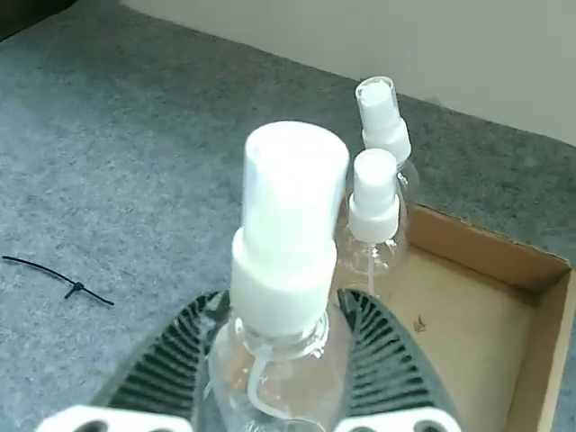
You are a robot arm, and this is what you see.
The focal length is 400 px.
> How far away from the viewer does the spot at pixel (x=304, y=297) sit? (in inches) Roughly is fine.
4
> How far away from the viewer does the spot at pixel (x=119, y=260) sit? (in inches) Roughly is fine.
12
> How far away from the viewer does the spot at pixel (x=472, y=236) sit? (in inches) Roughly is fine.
10
